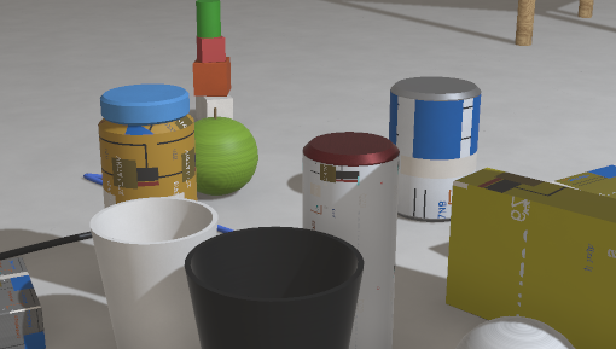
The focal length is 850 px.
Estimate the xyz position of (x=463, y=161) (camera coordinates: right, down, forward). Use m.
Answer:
(0.126, -0.011, 0.704)

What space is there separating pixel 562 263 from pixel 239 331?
0.719ft

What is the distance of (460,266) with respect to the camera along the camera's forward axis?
56.2 centimetres

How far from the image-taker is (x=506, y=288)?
0.54 m

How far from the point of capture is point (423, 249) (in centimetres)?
66.5

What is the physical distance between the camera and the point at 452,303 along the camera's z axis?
574mm

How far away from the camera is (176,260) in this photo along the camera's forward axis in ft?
1.50

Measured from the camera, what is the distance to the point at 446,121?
0.69 metres

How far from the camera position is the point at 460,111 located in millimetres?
688

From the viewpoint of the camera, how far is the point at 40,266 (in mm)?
628

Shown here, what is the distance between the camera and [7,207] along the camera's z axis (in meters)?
0.75

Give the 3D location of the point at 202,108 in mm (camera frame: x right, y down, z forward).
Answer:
(-126, -79, 1000)

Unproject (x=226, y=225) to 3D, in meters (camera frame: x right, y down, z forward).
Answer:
(-0.069, 0.043, 0.709)

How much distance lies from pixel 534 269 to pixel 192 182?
0.22m
